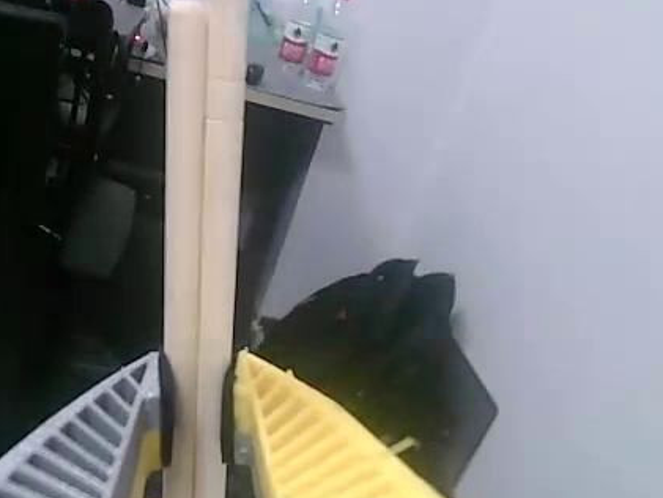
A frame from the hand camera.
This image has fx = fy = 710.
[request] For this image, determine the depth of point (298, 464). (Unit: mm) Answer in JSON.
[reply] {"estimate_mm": 99}
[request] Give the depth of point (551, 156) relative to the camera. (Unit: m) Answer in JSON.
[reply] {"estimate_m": 1.396}
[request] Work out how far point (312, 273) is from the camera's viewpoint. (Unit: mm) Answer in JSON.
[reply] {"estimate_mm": 2054}
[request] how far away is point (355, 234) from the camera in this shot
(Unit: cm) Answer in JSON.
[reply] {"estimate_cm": 203.5}
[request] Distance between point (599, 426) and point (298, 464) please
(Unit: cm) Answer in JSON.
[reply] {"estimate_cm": 110.5}
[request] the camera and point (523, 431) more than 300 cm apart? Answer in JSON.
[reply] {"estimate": false}
